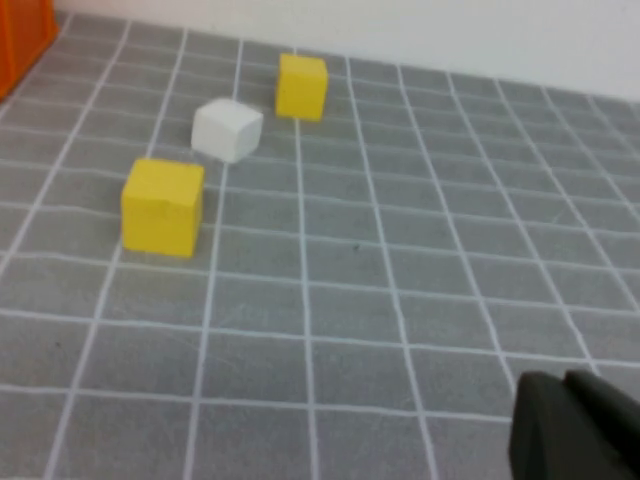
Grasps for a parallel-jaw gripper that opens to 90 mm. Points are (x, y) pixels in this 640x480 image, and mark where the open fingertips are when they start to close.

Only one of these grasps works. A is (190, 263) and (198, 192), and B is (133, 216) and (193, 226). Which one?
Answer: A

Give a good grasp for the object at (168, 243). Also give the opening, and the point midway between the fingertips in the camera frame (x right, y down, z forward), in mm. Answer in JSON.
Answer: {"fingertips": [[107, 213], [217, 228]], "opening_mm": 58, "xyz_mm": [-84, -18, 330]}

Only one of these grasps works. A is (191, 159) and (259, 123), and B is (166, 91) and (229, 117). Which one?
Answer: A

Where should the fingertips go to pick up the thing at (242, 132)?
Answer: [[188, 121], [271, 156]]

